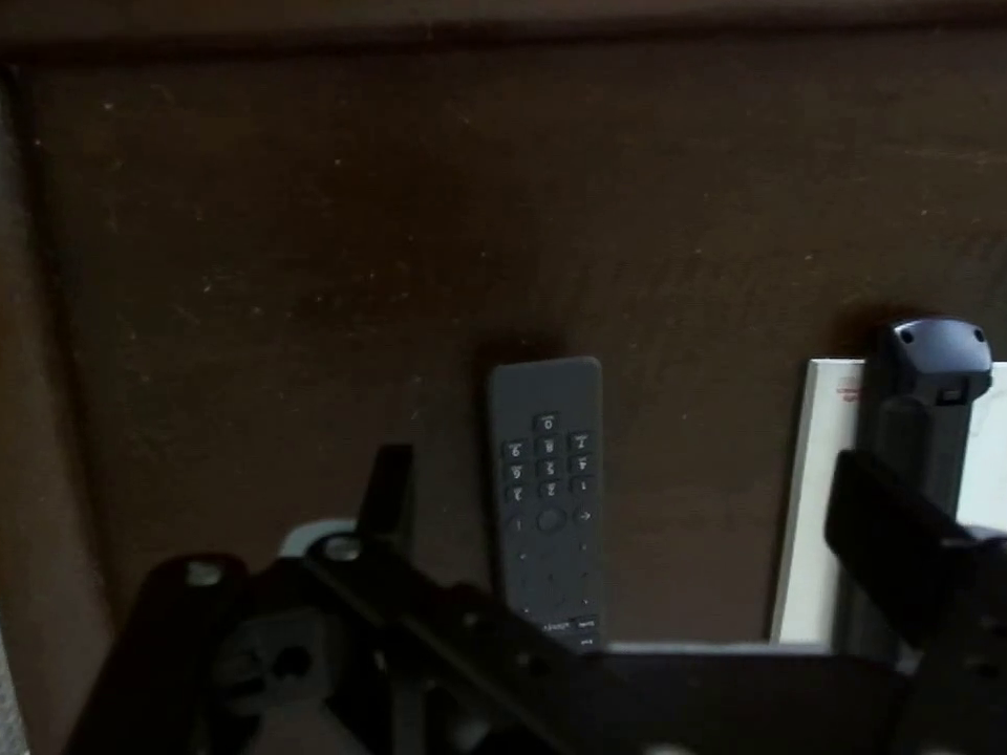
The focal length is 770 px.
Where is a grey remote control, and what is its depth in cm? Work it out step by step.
Pixel: (549, 503)
Opposite edges: (491, 503), (600, 502)
Size in the image = sqrt((600 - 491)^2 + (503 - 502)^2) = 109 px
Real size ≈ 4.5 cm
Distance = focal length * real size / size in the image = 770 * 4.5 / 109 = 31.8 cm
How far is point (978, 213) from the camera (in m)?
0.33
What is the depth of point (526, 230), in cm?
30.7
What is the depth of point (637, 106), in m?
0.30
